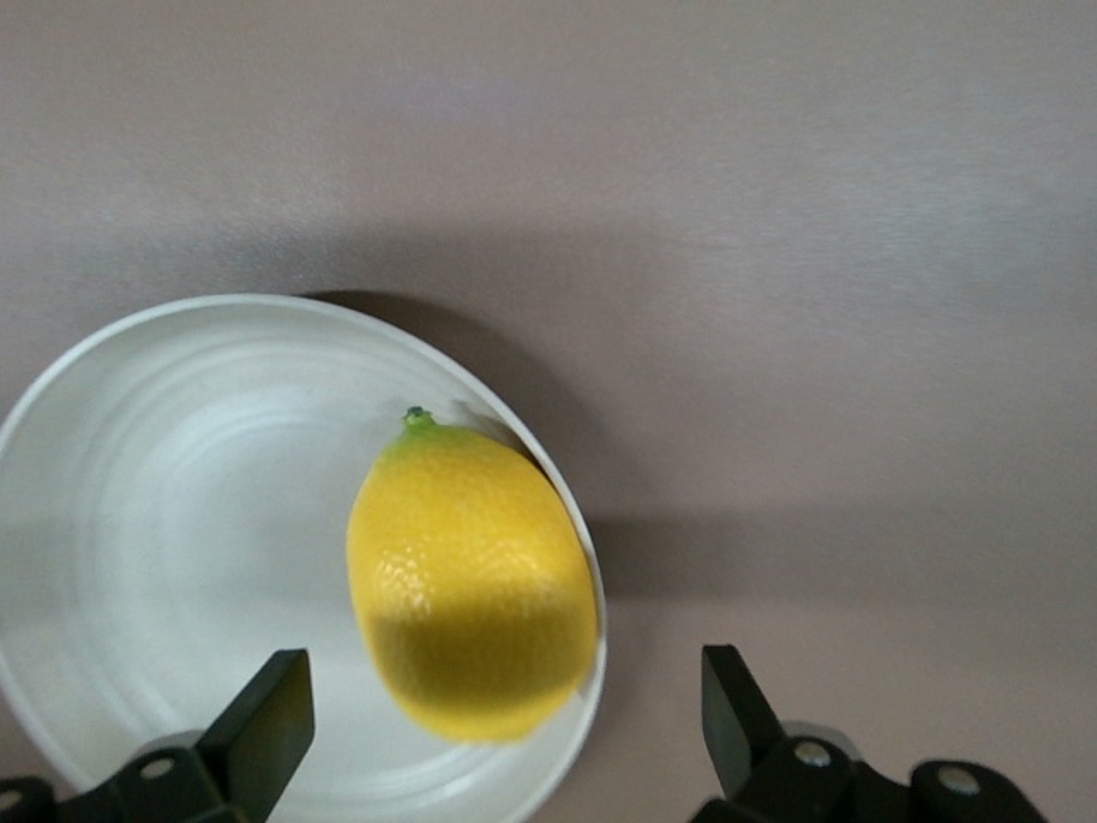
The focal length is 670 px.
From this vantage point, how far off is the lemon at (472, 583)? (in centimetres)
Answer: 15.7
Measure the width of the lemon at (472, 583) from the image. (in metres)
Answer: 0.061
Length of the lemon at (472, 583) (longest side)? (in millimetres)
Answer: 93
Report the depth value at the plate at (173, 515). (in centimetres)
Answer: 21.9
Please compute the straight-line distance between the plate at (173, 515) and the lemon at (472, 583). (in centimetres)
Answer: 12.4
